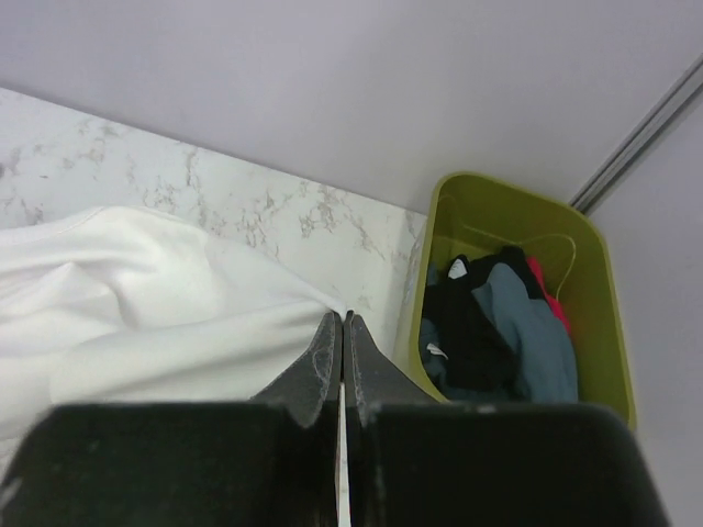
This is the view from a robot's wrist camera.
the surface at (238, 502)/the surface at (477, 217) farther from lens ... surface at (477, 217)
camera depth of the surface at (519, 31) (centimeters) ... 54.4
depth to the surface at (216, 131) (centimeters) ... 78.3
the surface at (613, 303) camera range (centimeters) ... 56.7
the surface at (609, 254) observed depth (centimeters) ... 61.9
measured depth of the surface at (82, 129) (centimeters) ... 78.8
